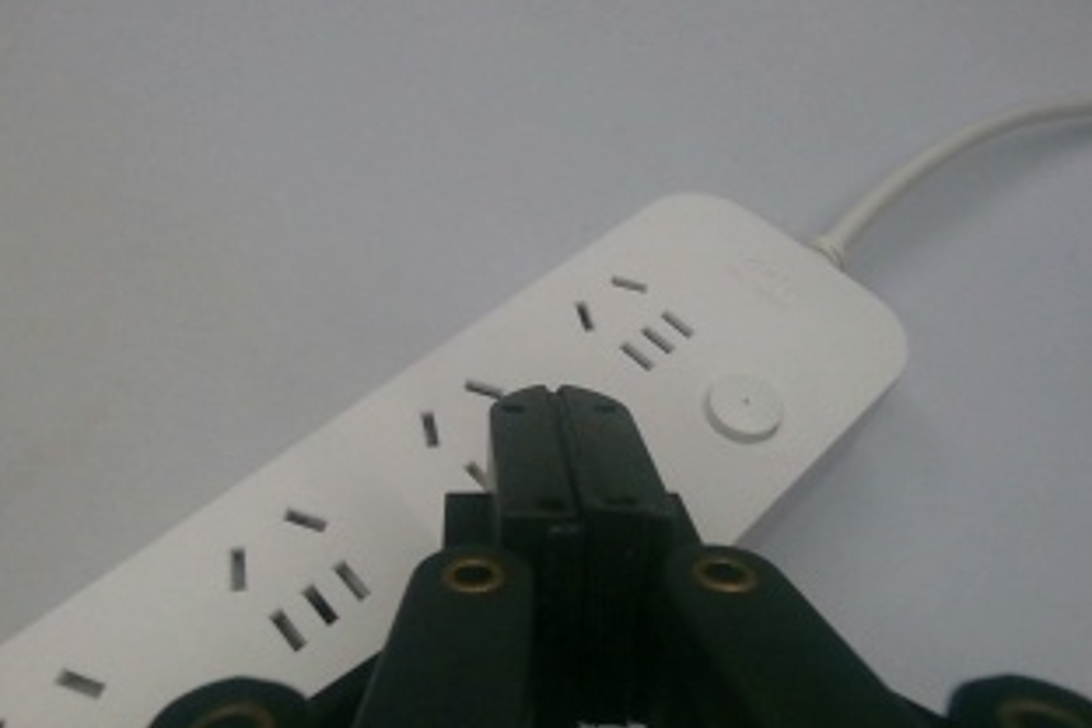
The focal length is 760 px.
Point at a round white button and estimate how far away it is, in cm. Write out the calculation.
Position in the image: (743, 404)
Endpoints: (708, 409), (782, 409)
Apparent size = 782 - 708 = 74 px
True size ≈ 1.4 cm
Distance from the camera = focal length * true size / apparent size = 760 * 1.4 / 74 = 14.4 cm
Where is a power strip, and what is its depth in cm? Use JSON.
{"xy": [698, 320], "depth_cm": 16.0}
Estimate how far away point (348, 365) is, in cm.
18.9
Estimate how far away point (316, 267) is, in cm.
20.6
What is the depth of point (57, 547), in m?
0.160
